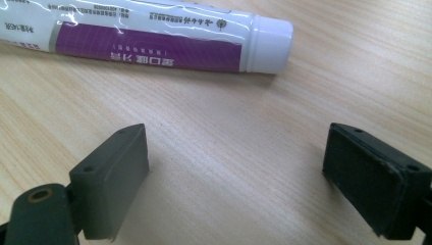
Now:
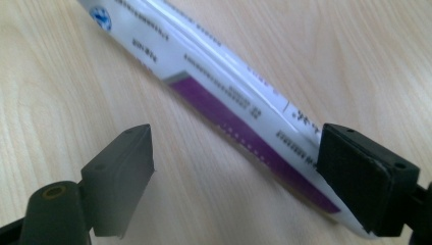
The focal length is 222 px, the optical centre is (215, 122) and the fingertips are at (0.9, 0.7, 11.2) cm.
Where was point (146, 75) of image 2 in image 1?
[39, 58]
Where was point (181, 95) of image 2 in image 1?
[71, 47]
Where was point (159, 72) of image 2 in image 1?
[42, 40]
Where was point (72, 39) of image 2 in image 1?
out of view
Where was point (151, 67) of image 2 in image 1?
[34, 41]
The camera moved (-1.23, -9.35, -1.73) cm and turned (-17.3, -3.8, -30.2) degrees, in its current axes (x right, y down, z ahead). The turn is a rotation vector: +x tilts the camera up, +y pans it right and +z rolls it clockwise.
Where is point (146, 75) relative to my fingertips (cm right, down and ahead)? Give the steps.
Same point in image 1: (39, 58)
Lens distortion: small
With the camera's turn undone = (39, 58) rotated by (17.3, 3.8, 30.2) degrees = (110, -112)
Disparity in y = -112 - 75 = -187 px
Pixels from centre = -112 - 122 = -234 px
Depth = (focal length * move down - pixels from centre * move ahead) / disparity = (222 * (-9.35) - (-234) * (-1.73)) / (-187) = (-2075.7 - 404.82) / (-187) = -2480.52 / (-187) = 13.3 cm
Right of the camera = (x - centre x) * depth / focal length = (146 - 215) * 13.3 / 222 = -4.1 cm
Down from the camera = (y - centre y) * depth / focal length = (75 - 122) * 13.3 / 222 = -2.8 cm
From the fingertips = (right, down, depth) - fingertips = (-4.1, -2.8, 13.3) - (0.9, 0.7, 11.2) = (-5.0, -3.5, 2.1) cm
Between the fingers? no
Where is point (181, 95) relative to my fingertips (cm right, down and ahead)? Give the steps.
Same point in image 1: (71, 47)
Lens distortion: small
With the camera's turn undone = (71, 47) rotated by (17.3, 3.8, 30.2) degrees = (147, -108)
Disparity in y = -108 - 95 = -203 px
Pixels from centre = -108 - 122 = -230 px
Depth = (focal length * move down - pixels from centre * move ahead) / disparity = (222 * (-9.35) - (-230) * (-1.73)) / (-203) = (-2075.7 - 397.9) / (-203) = -2473.6 / (-203) = 12.2 cm
Right of the camera = (x - centre x) * depth / focal length = (181 - 215) * 12.2 / 222 = -1.9 cm
Down from the camera = (y - centre y) * depth / focal length = (95 - 122) * 12.2 / 222 = -1.5 cm
From the fingertips = (right, down, depth) - fingertips = (-1.9, -1.5, 12.2) - (0.9, 0.7, 11.2) = (-2.8, -2.2, 1.0) cm
Between the fingers? no
